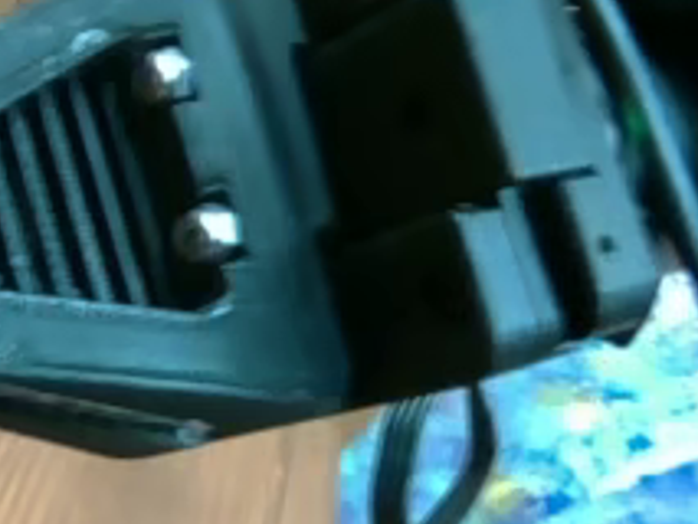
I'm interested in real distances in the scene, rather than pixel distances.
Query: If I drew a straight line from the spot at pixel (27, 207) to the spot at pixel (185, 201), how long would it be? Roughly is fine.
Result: 2 cm.
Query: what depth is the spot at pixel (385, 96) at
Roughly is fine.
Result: 14 cm.
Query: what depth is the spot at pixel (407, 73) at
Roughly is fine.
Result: 13 cm.
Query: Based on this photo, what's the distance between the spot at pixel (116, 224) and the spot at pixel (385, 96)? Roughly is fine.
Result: 4 cm.
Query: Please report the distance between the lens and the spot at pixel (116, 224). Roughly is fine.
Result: 13 cm.
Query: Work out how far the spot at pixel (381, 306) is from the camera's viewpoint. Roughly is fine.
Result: 13 cm.
